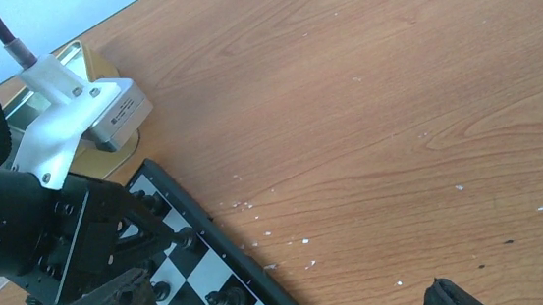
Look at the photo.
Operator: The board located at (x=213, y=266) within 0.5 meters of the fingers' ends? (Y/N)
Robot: Y
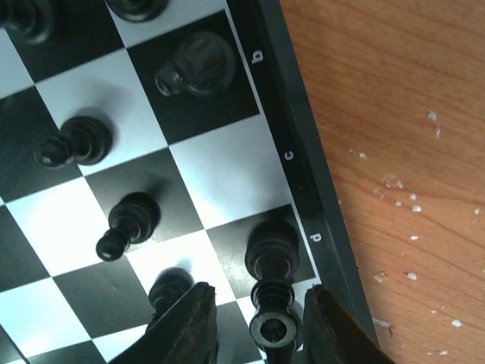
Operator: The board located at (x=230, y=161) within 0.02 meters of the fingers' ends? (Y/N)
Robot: N
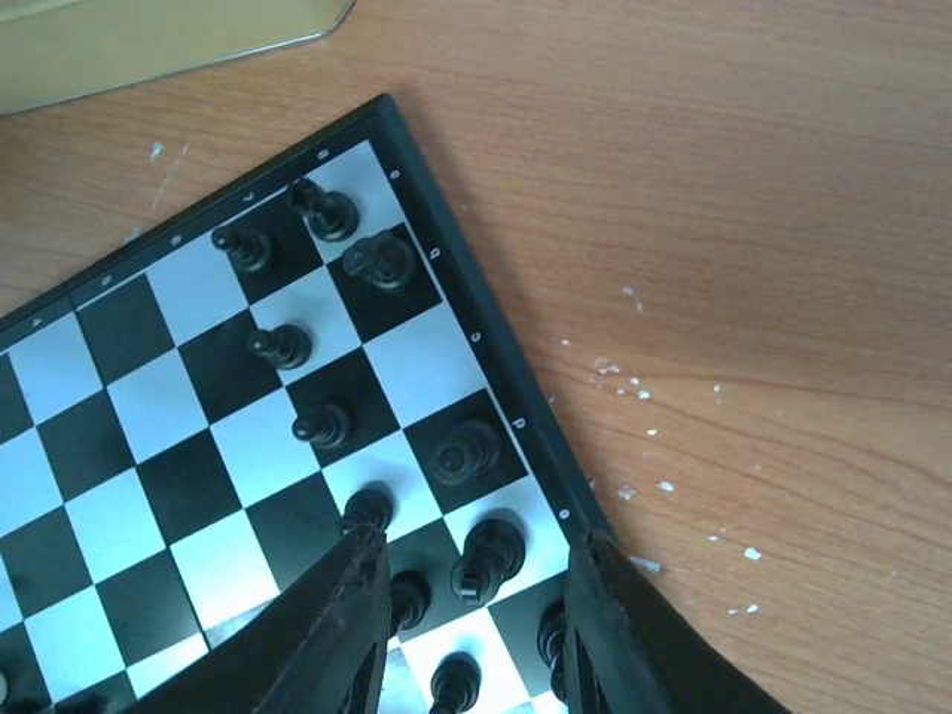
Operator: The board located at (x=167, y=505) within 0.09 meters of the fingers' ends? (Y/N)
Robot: N
